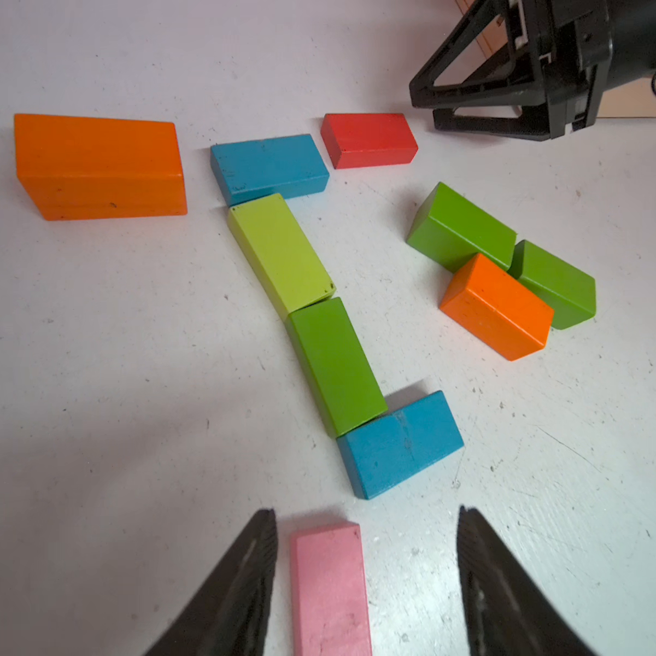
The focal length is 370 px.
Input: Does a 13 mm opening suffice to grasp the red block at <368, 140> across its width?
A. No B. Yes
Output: A.
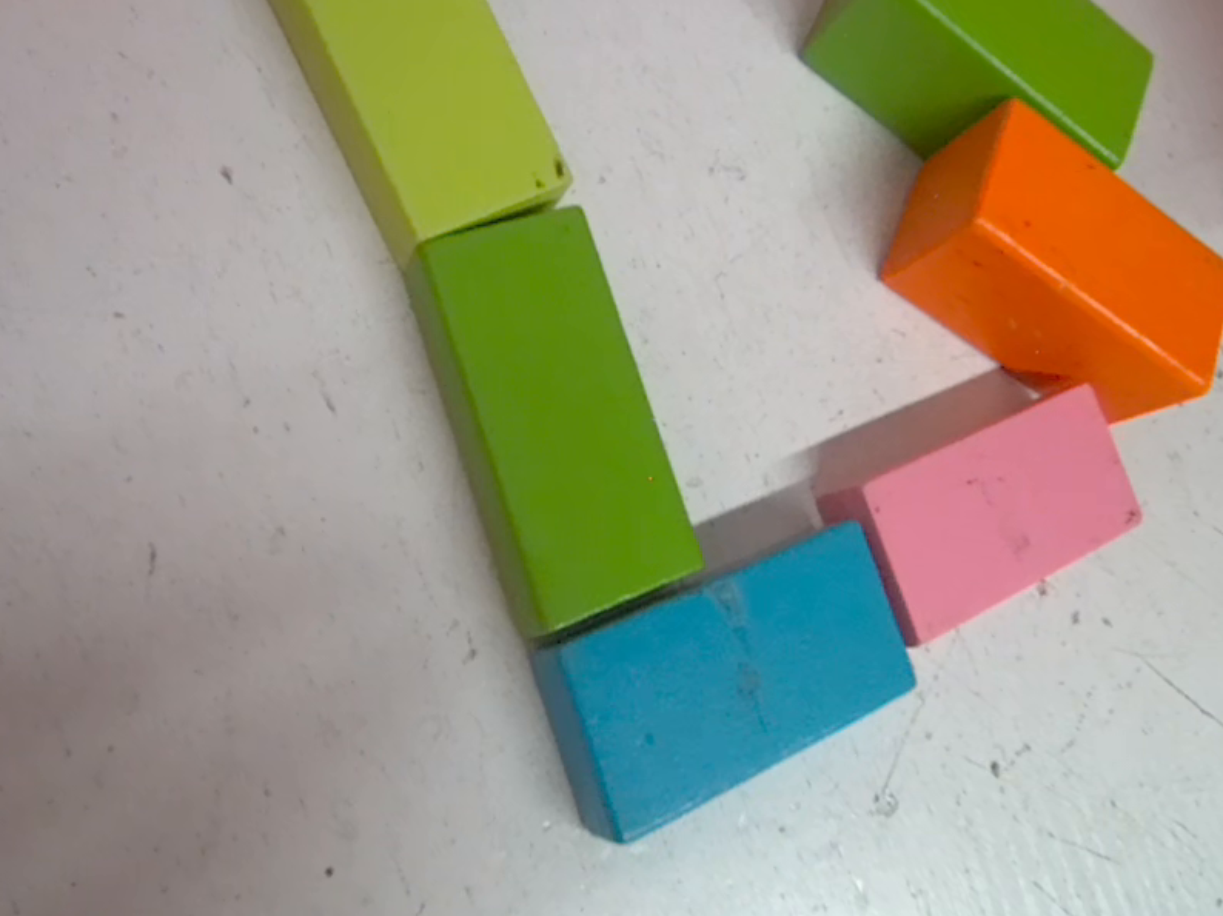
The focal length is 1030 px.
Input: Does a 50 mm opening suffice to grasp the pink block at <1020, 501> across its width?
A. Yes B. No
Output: A.
